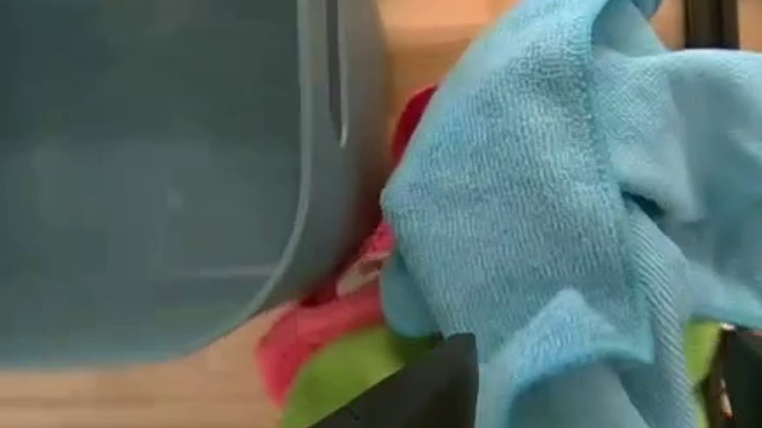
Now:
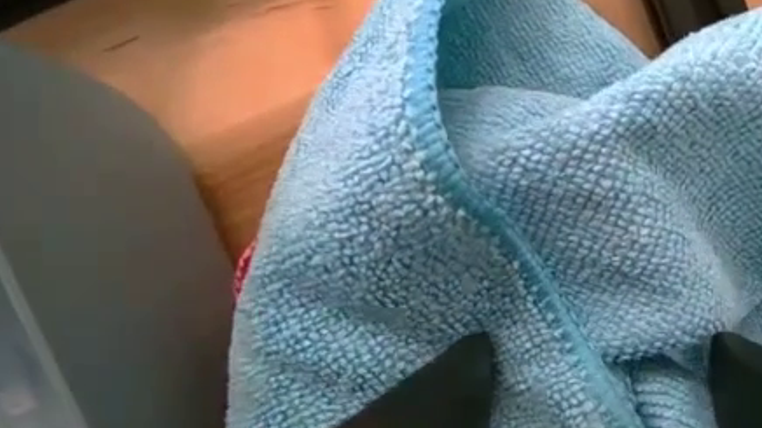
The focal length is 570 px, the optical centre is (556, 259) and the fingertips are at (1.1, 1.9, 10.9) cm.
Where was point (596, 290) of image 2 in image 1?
[627, 145]
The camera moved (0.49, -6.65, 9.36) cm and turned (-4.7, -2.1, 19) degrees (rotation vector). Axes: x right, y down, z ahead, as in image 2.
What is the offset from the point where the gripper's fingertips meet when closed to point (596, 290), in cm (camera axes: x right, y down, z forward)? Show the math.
In image 1: (627, 145)
Lens distortion: small
Corrected for the turn = (627, 145) rotated by (4.7, 2.1, -19) degrees = (600, 75)
Disparity in y = 75 - 290 = -215 px
Pixels from centre = 75 - 259 = -184 px
Depth = (focal length * move down - pixels from centre * move ahead) / disparity = (570 * (-6.65) - (-184) * 9.36) / (-215) = (-3790.5 - (-1722.24)) / (-215) = -2068.26 / (-215) = 9.6 cm
Right of the camera = (x - centre x) * depth / focal length = (596 - 556) * 9.6 / 570 = 0.7 cm
Down from the camera = (y - centre y) * depth / focal length = (290 - 259) * 9.6 / 570 = 0.5 cm
From the fingertips = (right, down, depth) - fingertips = (0.7, 0.5, 9.6) - (1.1, 1.9, 10.9) = (-0.4, -1.4, -1.3) cm
Would the fingertips close on that exact spot? maybe
